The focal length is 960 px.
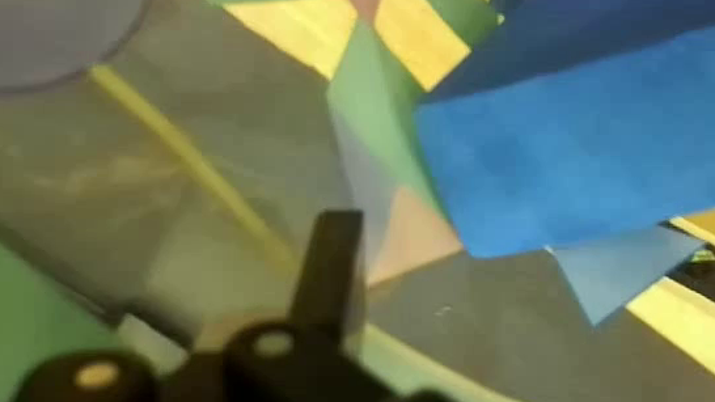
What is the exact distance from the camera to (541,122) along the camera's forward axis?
0.596 ft

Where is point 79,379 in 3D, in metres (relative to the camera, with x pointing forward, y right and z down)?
(0.108, -0.029, 0.019)

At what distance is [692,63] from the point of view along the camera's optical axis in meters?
0.165

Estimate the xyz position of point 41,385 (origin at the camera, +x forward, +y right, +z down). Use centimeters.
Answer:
(10.8, -3.3, 2.0)

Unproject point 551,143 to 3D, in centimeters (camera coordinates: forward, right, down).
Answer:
(18.3, 3.8, -1.1)

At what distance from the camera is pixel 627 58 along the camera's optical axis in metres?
0.169

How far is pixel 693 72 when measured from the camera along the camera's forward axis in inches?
6.55

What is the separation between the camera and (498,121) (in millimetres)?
186

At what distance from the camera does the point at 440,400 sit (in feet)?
0.319

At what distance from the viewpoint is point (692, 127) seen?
17.2 centimetres

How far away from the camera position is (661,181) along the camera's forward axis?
180 millimetres

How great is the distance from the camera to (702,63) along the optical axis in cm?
16.5
